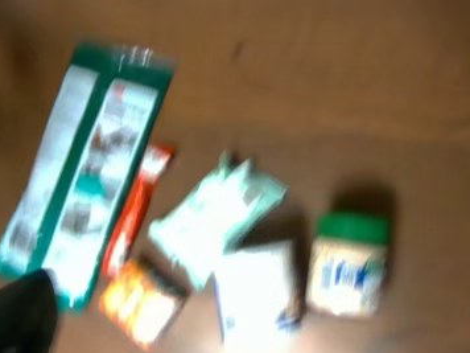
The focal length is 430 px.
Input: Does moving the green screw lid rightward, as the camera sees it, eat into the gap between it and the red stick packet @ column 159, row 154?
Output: no
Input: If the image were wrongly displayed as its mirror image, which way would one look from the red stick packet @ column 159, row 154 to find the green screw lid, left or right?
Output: left
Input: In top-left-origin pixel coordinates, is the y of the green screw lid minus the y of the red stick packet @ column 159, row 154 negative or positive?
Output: positive
